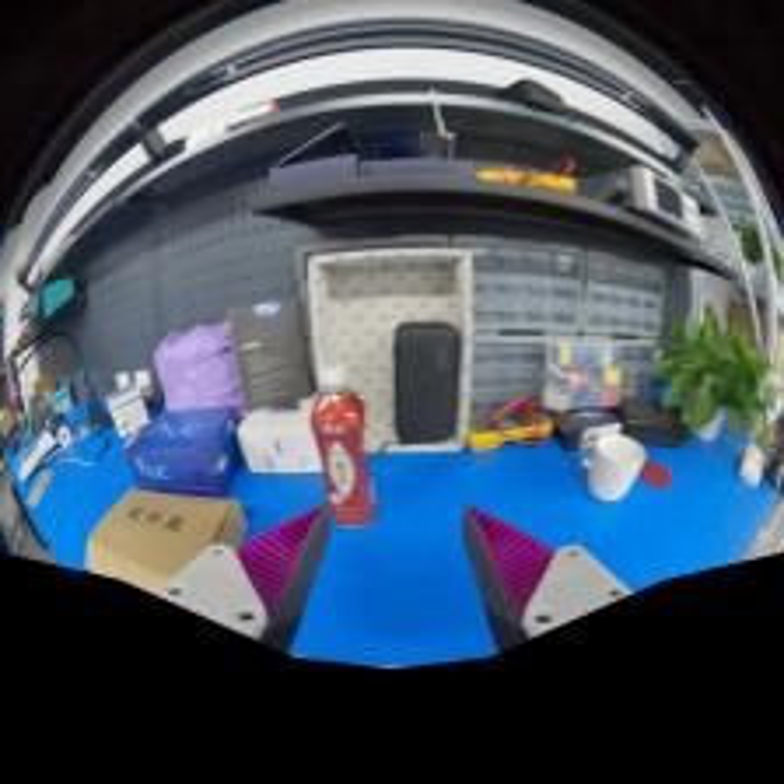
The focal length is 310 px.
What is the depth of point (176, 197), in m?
0.582
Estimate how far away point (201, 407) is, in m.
0.540
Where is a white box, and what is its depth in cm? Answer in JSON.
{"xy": [281, 439], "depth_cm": 48.7}
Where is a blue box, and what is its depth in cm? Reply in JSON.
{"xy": [187, 453], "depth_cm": 38.2}
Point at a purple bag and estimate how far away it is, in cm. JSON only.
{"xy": [197, 369], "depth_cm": 51.7}
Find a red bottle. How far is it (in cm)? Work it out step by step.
Location: (341, 453)
Edge pixels: (323, 459), (361, 455)
Apparent size = sqrt((361 - 323)^2 + (459 - 455)^2) = 38 px
Real size: about 4.5 cm
Depth = focal length * real size / apparent size = 310 * 4.5 / 38 = 36.7 cm
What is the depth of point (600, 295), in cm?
51.5
